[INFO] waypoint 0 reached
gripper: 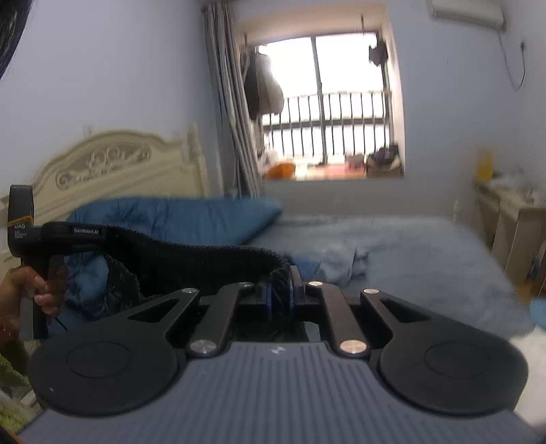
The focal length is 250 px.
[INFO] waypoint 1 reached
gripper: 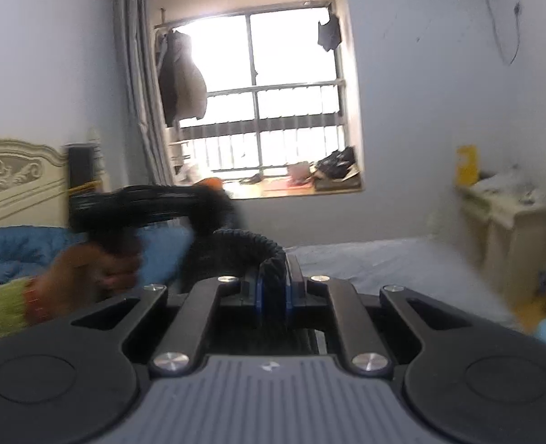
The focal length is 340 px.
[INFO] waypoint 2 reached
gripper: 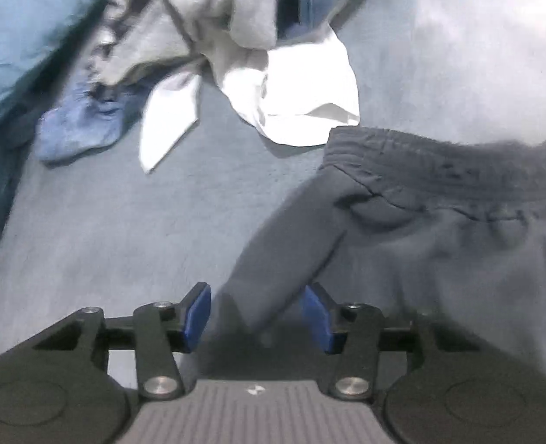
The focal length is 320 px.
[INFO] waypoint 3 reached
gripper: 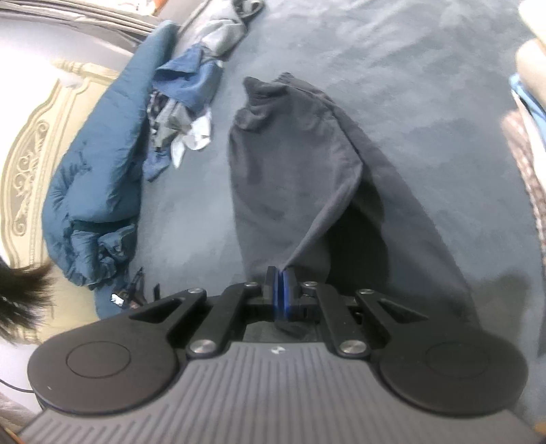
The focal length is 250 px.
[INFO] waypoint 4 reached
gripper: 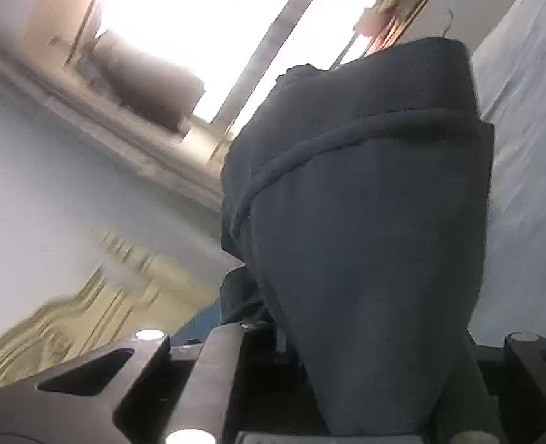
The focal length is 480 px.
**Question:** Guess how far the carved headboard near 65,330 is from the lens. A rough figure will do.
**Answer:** 6 ft.

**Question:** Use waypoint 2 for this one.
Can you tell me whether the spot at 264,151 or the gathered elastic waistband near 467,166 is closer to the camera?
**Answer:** The gathered elastic waistband near 467,166.

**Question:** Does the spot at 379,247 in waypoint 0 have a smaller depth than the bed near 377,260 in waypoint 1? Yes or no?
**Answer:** Yes.

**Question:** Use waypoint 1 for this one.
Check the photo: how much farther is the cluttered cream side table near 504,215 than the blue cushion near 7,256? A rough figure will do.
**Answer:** 2 ft.

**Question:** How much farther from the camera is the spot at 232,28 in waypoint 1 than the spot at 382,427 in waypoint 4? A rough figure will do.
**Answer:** 10 ft.

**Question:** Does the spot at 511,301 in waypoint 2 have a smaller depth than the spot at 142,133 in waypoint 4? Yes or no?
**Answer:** Yes.

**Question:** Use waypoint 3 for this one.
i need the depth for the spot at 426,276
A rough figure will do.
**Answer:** 1 ft.

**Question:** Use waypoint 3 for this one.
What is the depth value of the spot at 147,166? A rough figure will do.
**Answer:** 3 ft.

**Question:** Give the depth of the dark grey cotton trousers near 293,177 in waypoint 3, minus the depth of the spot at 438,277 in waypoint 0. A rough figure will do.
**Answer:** -2 ft.

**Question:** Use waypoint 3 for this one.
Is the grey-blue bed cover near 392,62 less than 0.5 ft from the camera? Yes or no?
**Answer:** No.

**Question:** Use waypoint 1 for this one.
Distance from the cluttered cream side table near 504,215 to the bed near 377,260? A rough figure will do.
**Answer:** 3 ft.

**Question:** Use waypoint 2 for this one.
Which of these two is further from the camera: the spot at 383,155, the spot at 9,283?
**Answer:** The spot at 9,283.

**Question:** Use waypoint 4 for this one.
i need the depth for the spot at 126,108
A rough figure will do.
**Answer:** 10 ft.

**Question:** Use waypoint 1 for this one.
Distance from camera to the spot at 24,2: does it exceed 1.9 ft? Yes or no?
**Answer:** Yes.

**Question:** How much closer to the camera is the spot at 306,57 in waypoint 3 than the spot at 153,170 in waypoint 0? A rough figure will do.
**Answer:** 4 ft.

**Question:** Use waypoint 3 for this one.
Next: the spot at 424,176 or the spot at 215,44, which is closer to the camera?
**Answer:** The spot at 424,176.

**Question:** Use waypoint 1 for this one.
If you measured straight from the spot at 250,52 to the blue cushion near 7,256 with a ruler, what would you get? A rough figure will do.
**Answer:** 9 ft.

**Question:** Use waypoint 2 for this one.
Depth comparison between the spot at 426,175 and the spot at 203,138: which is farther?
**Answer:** The spot at 203,138.

